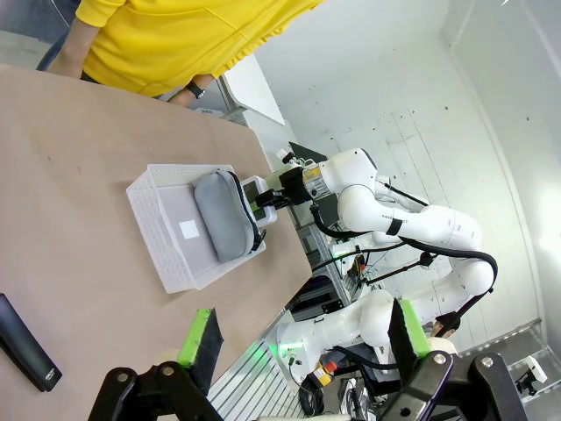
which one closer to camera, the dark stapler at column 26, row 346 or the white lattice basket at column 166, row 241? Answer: The nearer to the camera, of the dark stapler at column 26, row 346 and the white lattice basket at column 166, row 241, is the dark stapler.
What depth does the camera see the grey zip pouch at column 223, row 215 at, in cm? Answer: The grey zip pouch at column 223, row 215 lies at roughly 65.3cm from the camera.
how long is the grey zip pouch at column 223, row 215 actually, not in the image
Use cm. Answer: Based on the photo, the length of the grey zip pouch at column 223, row 215 is estimated at 18.7cm.
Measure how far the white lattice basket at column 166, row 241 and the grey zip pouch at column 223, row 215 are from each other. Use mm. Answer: Going straight from the white lattice basket at column 166, row 241 to the grey zip pouch at column 223, row 215 covers 191mm.
